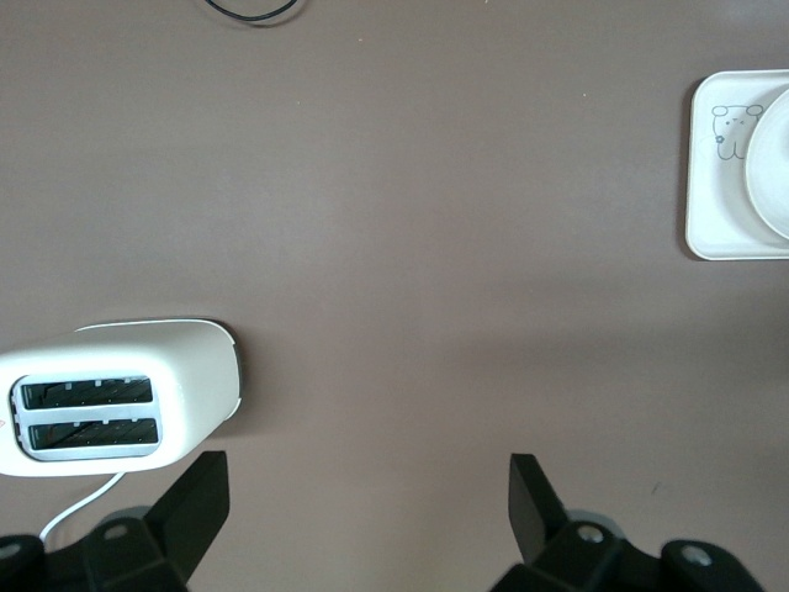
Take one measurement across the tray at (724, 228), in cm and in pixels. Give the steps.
True span ≈ 22.2 cm
Edge pixels: (737, 72), (737, 258)
Apparent span = 258 - 72 = 186 px
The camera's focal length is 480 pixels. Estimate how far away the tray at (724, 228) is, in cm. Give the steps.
Depth = focal length · true span / apparent span = 480 · 22.2 / 186 = 57.3 cm
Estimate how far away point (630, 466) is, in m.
0.63
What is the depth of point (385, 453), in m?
0.63
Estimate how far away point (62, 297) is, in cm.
61.0
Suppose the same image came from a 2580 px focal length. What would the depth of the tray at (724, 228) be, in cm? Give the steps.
Depth = focal length · true span / apparent span = 2580 · 22.2 / 186 = 307.9 cm
